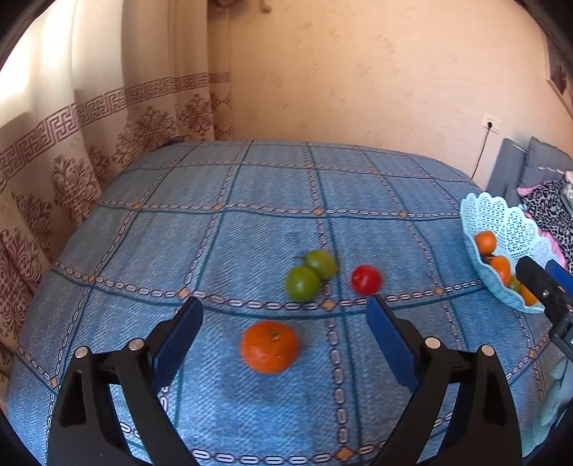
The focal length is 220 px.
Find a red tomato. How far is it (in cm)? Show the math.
Location: (365, 279)
Edge pixels: (361, 296), (371, 265)
Apparent span = sqrt((371 - 361)^2 + (296 - 265)^2) = 33 px
Actual span: about 2.8 cm
Depth = focal length * actual span / apparent span = 220 * 2.8 / 33 = 18.7 cm
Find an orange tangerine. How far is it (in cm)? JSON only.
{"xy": [269, 346], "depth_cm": 12.6}
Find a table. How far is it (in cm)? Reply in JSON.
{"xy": [143, 232], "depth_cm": 23.1}
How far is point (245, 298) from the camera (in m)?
0.182
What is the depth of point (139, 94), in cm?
38.2
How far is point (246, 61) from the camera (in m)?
0.776
